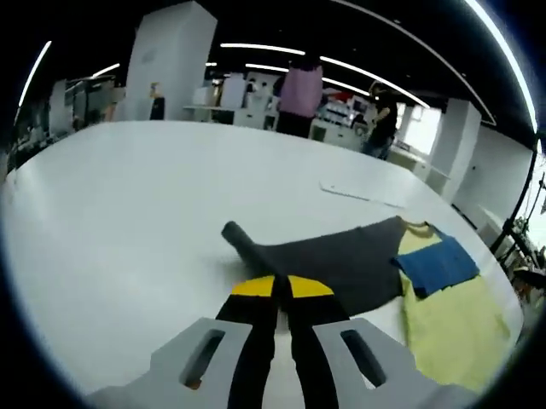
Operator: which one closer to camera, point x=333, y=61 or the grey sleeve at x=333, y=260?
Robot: the grey sleeve at x=333, y=260
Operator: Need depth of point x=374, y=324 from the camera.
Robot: 146 mm
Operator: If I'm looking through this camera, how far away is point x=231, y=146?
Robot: 573 mm
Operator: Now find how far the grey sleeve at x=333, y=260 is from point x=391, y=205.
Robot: 310 mm
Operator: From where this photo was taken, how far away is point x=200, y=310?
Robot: 136 mm
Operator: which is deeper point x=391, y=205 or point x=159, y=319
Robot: point x=391, y=205
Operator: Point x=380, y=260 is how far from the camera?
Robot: 233 mm
